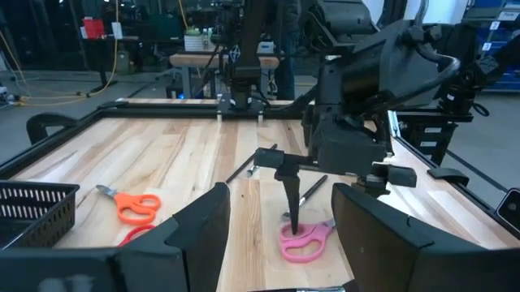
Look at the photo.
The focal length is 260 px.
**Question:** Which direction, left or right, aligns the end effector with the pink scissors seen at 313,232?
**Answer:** Right.

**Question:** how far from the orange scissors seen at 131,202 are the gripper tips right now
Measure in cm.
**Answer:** ~32.7 cm.

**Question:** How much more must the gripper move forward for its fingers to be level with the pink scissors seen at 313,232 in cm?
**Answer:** ~17.7 cm.

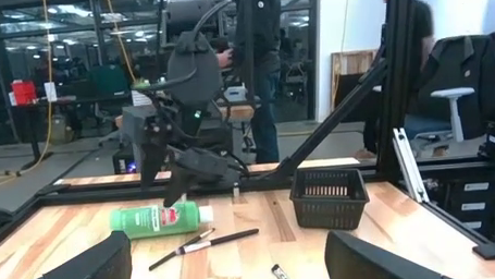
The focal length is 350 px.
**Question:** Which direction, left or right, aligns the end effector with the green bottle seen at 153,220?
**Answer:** Left.

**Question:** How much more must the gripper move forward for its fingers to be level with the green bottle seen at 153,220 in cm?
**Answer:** ~39.9 cm.

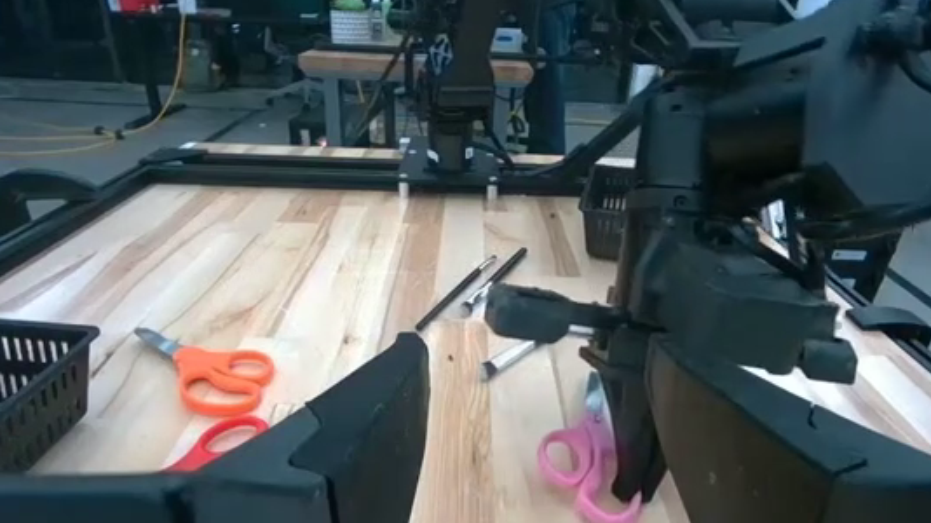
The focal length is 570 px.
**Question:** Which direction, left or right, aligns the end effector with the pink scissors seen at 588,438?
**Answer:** Right.

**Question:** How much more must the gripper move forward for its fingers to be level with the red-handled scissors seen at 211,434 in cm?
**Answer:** ~16.7 cm.

